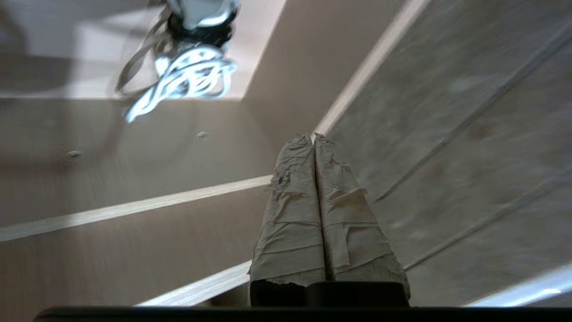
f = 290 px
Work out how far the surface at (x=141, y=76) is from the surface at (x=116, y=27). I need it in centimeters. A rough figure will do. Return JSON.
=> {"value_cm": 5}
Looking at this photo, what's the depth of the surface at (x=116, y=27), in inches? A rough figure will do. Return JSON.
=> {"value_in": 9}
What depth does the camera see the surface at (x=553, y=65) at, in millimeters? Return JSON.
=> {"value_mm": 225}
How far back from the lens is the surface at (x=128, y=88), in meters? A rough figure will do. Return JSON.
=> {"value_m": 0.29}
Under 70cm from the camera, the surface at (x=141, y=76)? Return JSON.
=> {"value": true}
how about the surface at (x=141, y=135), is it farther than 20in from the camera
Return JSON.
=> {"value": false}
